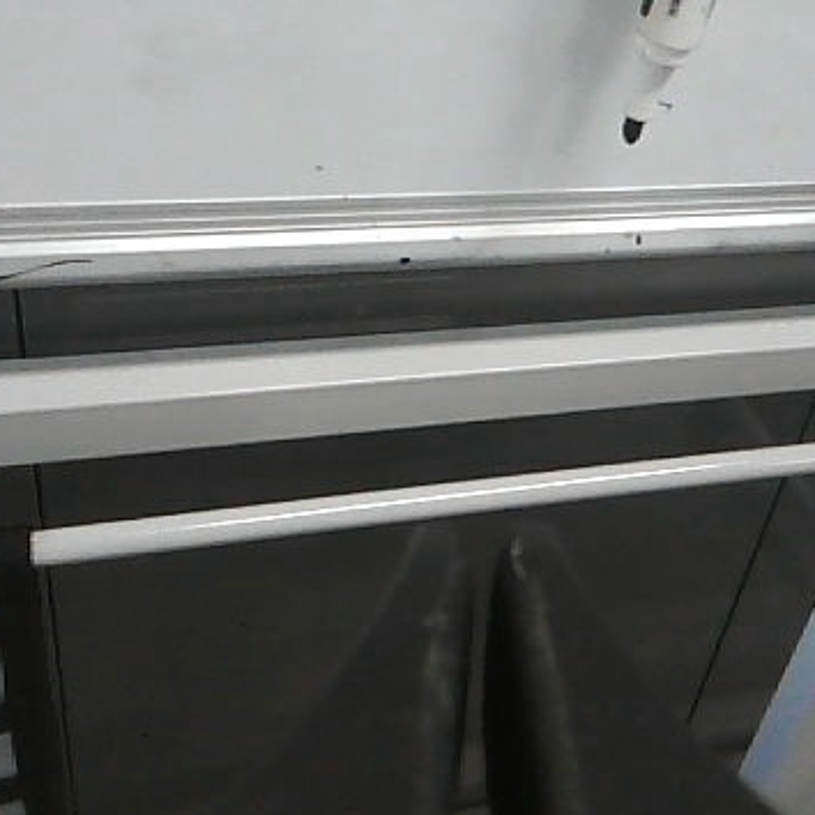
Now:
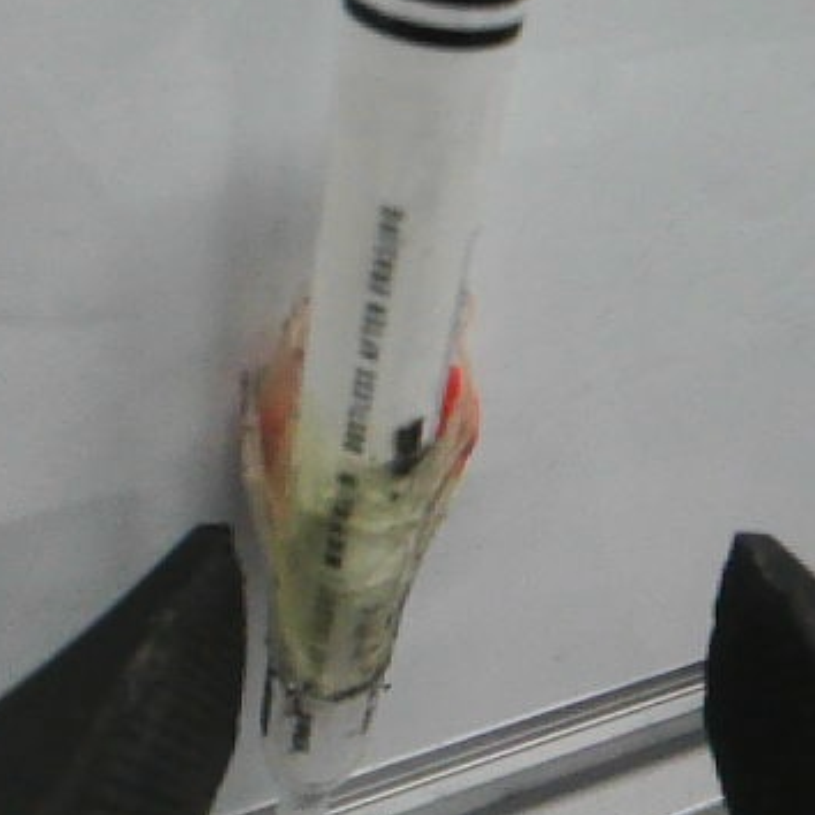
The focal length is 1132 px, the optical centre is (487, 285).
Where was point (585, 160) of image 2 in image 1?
out of view
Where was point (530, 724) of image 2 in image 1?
[742, 189]
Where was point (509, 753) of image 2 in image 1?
[725, 213]
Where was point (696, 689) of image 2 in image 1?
out of view
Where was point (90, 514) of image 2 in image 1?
out of view
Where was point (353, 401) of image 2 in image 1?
out of view
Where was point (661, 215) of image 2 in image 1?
out of view
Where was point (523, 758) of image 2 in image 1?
[734, 215]
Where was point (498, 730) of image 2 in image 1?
[721, 187]
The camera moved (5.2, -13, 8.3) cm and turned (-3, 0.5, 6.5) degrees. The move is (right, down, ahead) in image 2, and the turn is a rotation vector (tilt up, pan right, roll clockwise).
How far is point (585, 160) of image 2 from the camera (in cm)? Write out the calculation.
Same point in image 1: out of view, so can't triangulate
Depth ~ 13.6 cm
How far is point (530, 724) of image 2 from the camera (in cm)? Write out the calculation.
Same point in image 1: (742, 189)
Lens distortion: small
Without the rotation = (742, 189) rotated by (3, -0.5, -6.5) degrees = (717, 101)
Shift in y = 101 - 724 = -623 px
Pixels from centre = 101 - 285 = -184 px
Depth = (focal length * move down - pixels from centre * move ahead) / shift = (1132 * (-13) - (-184) * 8.3) / (-623) = (-14716 - (-1527.2)) / (-623) = -13188.8 / (-623) = 21.2 cm
